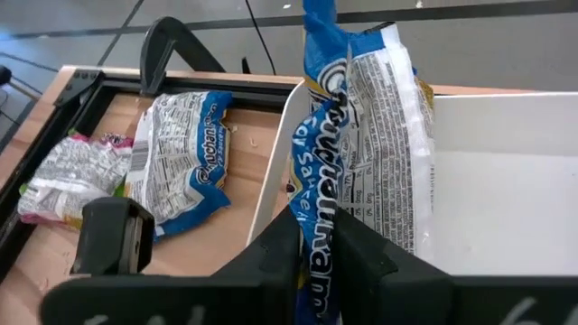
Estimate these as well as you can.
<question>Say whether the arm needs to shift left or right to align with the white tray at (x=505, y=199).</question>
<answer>Right, no doubt.</answer>
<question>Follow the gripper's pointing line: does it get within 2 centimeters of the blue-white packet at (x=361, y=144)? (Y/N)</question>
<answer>N.</answer>
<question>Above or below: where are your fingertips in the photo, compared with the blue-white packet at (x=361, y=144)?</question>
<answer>The fingertips appear below the blue-white packet at (x=361, y=144) in the photo.</answer>
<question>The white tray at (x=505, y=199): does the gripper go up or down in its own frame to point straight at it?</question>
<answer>You'd move down.</answer>
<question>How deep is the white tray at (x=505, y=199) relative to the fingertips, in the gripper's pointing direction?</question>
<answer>6 centimeters or so.</answer>
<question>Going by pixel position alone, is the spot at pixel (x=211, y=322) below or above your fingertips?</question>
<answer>In the picture, the spot at pixel (x=211, y=322) is below the fingertips.</answer>
